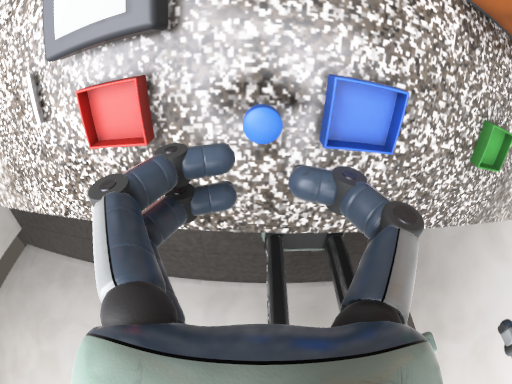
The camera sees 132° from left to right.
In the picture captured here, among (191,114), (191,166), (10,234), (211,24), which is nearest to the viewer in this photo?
(191,166)

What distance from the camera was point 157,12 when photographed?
0.105m

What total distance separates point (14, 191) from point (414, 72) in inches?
23.41

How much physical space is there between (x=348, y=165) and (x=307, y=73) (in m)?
0.097

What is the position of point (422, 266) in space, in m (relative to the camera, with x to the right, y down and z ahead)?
(1.246, 0.558, 1.273)

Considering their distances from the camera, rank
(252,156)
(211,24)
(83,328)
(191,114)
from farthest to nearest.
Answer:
(83,328)
(252,156)
(191,114)
(211,24)

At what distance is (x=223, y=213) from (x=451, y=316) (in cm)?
161.4

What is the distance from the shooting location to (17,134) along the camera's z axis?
0.559 ft

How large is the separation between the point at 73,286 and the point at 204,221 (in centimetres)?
257.3

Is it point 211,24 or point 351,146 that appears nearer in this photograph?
point 211,24

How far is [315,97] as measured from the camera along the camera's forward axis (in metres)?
0.167

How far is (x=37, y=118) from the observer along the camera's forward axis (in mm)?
153

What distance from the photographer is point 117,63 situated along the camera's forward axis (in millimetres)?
144

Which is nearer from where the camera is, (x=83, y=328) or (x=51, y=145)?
(x=51, y=145)

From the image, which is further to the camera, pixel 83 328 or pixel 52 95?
pixel 83 328

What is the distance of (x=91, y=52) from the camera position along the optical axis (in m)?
0.134

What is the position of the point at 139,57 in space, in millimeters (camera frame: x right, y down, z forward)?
(-97, -112, 144)

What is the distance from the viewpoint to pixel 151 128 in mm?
179

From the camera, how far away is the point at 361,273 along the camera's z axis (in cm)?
6.2

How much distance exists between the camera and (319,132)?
185 mm

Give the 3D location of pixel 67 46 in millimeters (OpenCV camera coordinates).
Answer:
(-150, -116, 104)

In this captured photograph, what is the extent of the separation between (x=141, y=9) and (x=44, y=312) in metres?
2.836

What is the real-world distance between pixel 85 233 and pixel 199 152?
2.273 m
